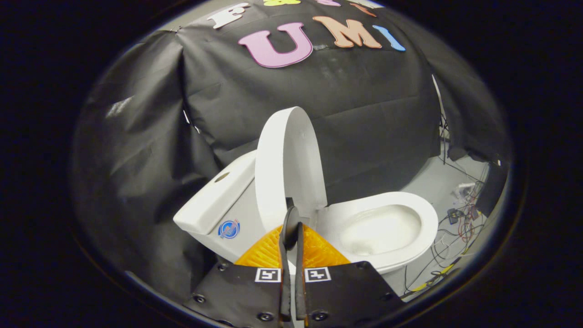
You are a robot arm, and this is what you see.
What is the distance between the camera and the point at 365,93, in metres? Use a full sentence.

From the viewpoint of this photo, the point at 365,93 is 0.555 m away.

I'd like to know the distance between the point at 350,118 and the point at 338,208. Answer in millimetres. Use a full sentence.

The distance from the point at 350,118 to the point at 338,208 is 448 mm.

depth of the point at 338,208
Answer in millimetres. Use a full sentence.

The point at 338,208 appears at a camera distance of 480 mm.

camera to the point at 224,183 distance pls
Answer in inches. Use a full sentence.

Looking through the camera, the point at 224,183 is about 10.9 in away.

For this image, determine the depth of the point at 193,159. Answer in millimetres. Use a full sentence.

The camera sees the point at 193,159 at a depth of 471 mm.

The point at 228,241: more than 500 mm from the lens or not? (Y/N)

N

